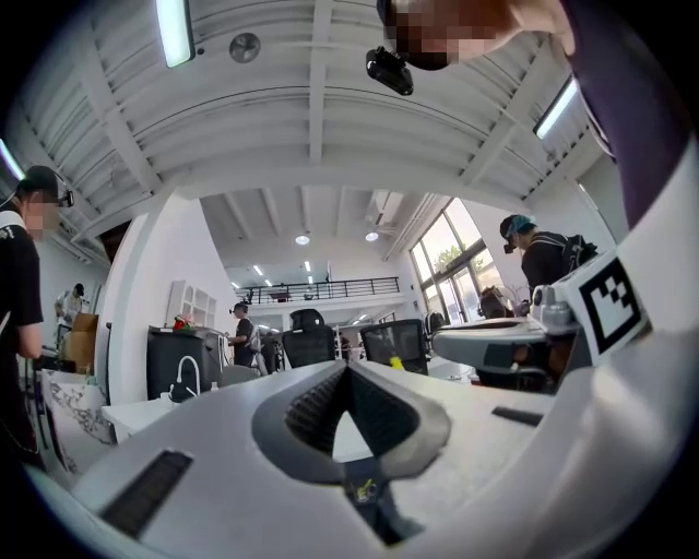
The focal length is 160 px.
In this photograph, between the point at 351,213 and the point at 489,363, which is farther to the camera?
the point at 351,213

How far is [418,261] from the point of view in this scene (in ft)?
20.529

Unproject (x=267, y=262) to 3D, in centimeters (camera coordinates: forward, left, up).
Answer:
(599.3, 313.7, 70.2)

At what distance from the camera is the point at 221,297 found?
2954 mm

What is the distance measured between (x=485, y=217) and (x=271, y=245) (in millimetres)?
6934

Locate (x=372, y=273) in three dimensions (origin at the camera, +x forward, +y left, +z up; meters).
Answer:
(6.807, -1.039, 0.298)

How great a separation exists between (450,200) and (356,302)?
4761 millimetres

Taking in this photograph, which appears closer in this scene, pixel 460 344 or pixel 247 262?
pixel 460 344

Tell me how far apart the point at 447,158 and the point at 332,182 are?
1.384 m

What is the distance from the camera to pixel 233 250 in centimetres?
575.2

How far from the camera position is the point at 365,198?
5281 millimetres

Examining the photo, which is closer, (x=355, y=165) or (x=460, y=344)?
(x=460, y=344)

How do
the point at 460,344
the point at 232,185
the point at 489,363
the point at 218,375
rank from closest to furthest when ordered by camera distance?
the point at 489,363, the point at 460,344, the point at 218,375, the point at 232,185

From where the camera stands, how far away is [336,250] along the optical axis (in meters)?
6.685

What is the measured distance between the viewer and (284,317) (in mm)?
5646

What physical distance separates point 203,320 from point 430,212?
6489mm

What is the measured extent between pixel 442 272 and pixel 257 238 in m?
6.990

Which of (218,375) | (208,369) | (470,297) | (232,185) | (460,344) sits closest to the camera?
(460,344)

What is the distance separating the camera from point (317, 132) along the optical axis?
41.61 inches

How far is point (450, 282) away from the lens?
4.728 meters

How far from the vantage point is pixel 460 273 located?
172.52 inches

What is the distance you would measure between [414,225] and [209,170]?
5.790 meters

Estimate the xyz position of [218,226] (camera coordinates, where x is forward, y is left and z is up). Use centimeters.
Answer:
(506.2, 480.4, 202.1)
